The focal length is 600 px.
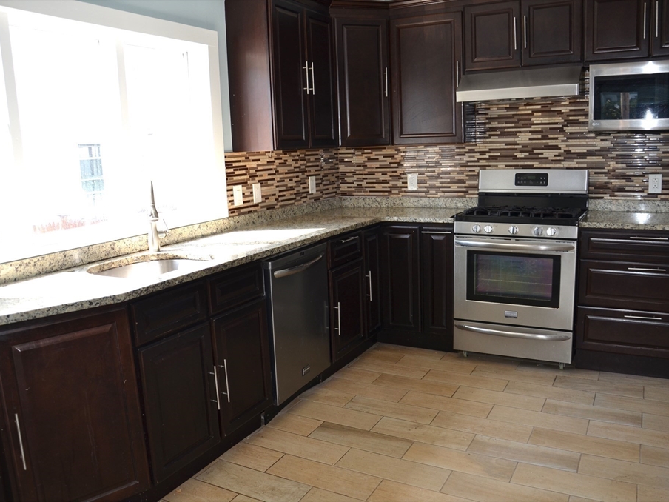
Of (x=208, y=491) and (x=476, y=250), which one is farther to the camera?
(x=476, y=250)

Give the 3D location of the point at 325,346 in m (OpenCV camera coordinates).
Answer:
(-0.05, 0.57, 3.58)

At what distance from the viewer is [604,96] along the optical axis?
3.61 m

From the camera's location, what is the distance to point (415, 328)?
4170 mm

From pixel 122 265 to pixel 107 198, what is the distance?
41 cm

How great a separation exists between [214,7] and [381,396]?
7.95ft

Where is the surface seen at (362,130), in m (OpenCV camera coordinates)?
(0.20, -0.84, 4.24)

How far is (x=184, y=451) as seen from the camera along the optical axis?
2592mm

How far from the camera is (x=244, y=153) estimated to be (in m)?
3.78

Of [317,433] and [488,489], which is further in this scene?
[317,433]

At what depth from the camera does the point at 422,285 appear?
408cm

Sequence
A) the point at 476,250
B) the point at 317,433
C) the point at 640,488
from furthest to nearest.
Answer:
the point at 476,250
the point at 317,433
the point at 640,488

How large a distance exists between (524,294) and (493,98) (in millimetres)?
1245

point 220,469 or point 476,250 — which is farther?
point 476,250

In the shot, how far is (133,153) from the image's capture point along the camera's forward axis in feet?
10.2

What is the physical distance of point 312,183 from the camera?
178 inches

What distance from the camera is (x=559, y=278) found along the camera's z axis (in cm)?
360

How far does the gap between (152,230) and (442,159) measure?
2.31 m

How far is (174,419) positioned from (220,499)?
1.25 feet

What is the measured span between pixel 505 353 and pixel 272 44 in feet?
7.75

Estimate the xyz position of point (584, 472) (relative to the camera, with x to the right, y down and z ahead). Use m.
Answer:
(1.07, 0.95, 2.57)

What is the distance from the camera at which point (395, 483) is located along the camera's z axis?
257cm

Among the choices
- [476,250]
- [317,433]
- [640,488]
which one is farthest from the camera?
[476,250]
